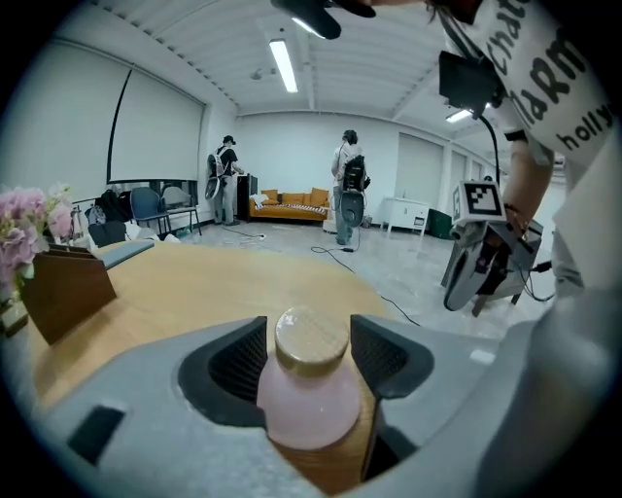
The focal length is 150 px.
[request] Tell me the distance from the viewpoint to the spot at pixel x=316, y=290. Answer in metres. Use a full sentence.
[reply] The z-distance from the camera to the spot at pixel x=316, y=290 is 0.25 m.
[request] From the camera's point of view, is the spot at pixel x=180, y=201 or the spot at pixel x=430, y=130 farther away? Use a full sentence.
[reply] In this photo, of the spot at pixel x=430, y=130 and the spot at pixel x=180, y=201, the more distant one is the spot at pixel x=430, y=130.
[request] From this vantage point, how far off is the spot at pixel x=406, y=230 (metres)? Use a full sentence.
[reply] The spot at pixel x=406, y=230 is at a depth of 3.42 m.
[request] Need depth of the spot at pixel x=305, y=302 from the camera. Answer in metres. Use a full sentence.
[reply] The camera is separated from the spot at pixel x=305, y=302 by 0.22 m.
[request] how far the spot at pixel x=382, y=273 from the spot at pixel x=430, y=130
Answer in metres. Use a full sentence.
[reply] A straight line from the spot at pixel x=382, y=273 to the spot at pixel x=430, y=130 would be 4.21 m long.
[request] Need the farther of the spot at pixel x=348, y=220 and the spot at pixel x=382, y=273 from the camera. Use a full sentence.
[reply] Of the pair the spot at pixel x=348, y=220 and the spot at pixel x=382, y=273, the one farther out is the spot at pixel x=348, y=220.
